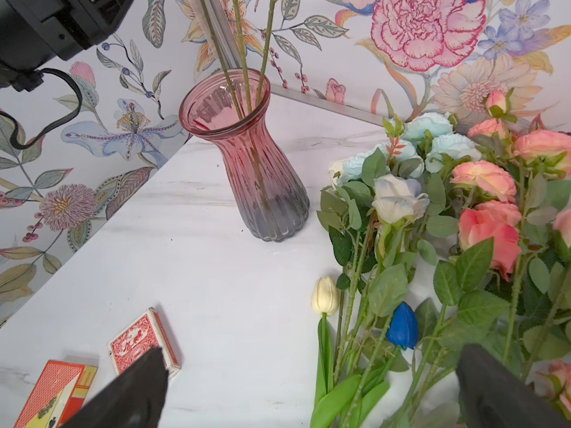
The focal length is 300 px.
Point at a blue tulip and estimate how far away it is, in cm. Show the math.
Position in the image: (401, 335)
Endpoints: (399, 345), (411, 310)
Apparent size = sqrt((411 - 399)**2 + (345 - 310)**2) = 37 px
True size ~ 3.8 cm
Distance = focal length * true size / apparent size = 300 * 3.8 / 37 = 30.8 cm
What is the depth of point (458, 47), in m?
0.404
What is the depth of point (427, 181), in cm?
41.2
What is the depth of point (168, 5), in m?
0.585
